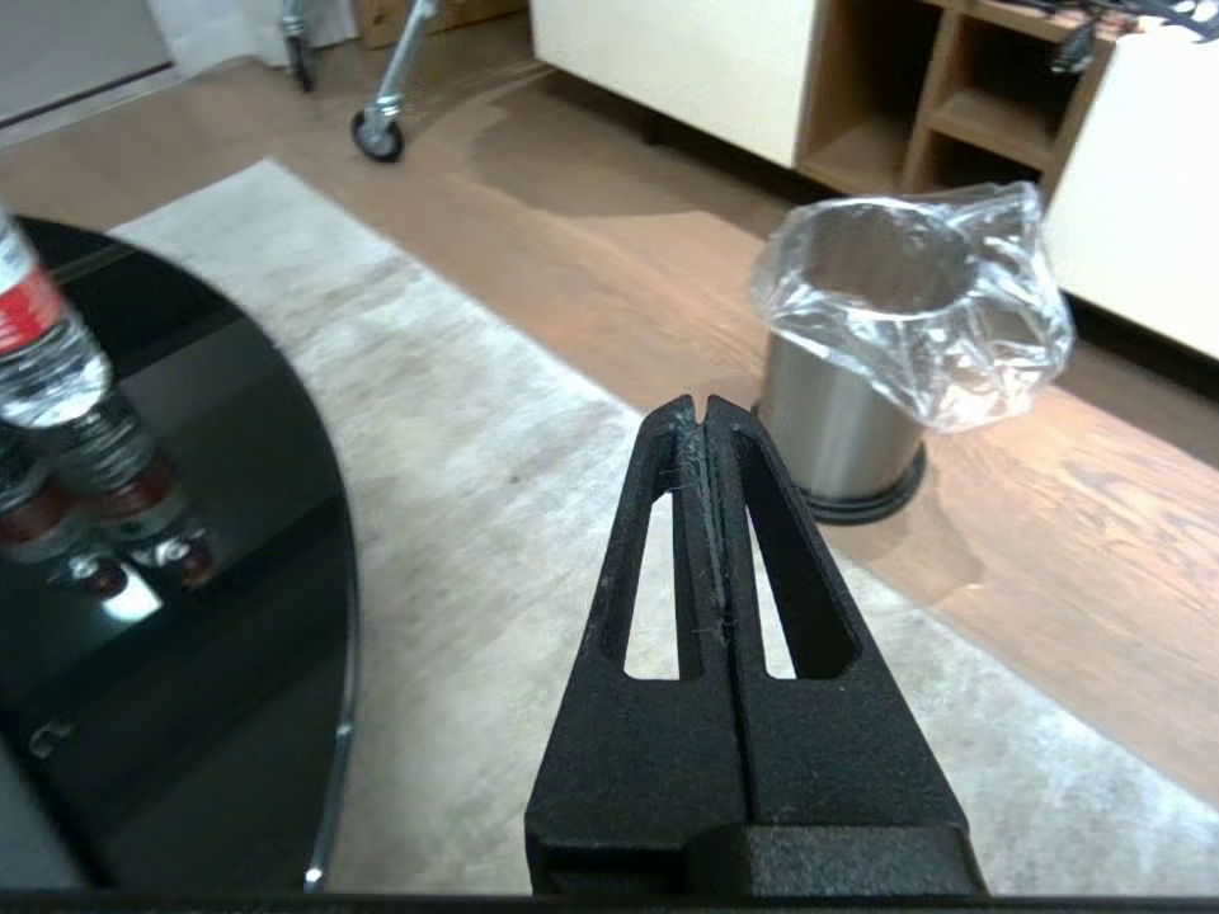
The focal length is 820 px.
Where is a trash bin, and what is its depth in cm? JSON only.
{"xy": [885, 363], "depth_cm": 76.8}
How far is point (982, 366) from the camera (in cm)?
78.1
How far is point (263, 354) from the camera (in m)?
0.558
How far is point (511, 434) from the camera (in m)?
1.105
